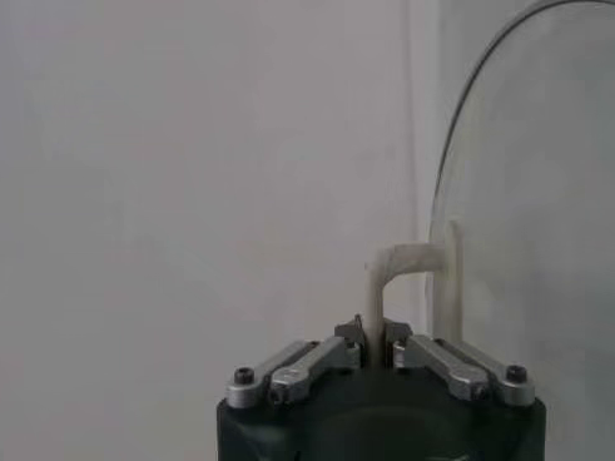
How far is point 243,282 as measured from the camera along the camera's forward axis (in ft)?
1.801

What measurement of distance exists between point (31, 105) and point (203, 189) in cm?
25.0

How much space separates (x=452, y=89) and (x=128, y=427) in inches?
21.93

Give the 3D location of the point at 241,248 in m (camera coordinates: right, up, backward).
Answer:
(-0.086, -0.024, -0.551)

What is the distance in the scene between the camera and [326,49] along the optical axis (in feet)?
1.830

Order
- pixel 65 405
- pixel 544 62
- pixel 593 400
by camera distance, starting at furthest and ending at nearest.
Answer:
pixel 65 405 > pixel 544 62 > pixel 593 400

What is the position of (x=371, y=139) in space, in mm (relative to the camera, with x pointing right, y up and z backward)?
(86, 122, -548)

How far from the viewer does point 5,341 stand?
21.94 inches

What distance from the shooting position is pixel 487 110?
0.956 feet

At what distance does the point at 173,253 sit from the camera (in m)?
0.555

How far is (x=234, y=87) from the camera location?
563 mm

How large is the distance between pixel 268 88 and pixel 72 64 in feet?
0.856

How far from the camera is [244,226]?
55.2cm

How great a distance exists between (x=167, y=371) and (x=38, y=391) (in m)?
0.163

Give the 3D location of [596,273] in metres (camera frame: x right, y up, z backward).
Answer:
(0.132, -0.020, -0.175)

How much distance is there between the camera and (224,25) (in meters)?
0.569

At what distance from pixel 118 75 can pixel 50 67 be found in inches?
3.47

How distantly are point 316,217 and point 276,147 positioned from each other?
10.8 centimetres

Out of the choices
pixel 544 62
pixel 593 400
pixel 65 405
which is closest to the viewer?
pixel 593 400

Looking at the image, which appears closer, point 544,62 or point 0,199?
point 544,62

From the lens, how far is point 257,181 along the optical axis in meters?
0.555

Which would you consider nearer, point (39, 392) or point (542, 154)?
point (542, 154)

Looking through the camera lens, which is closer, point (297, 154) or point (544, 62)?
point (544, 62)
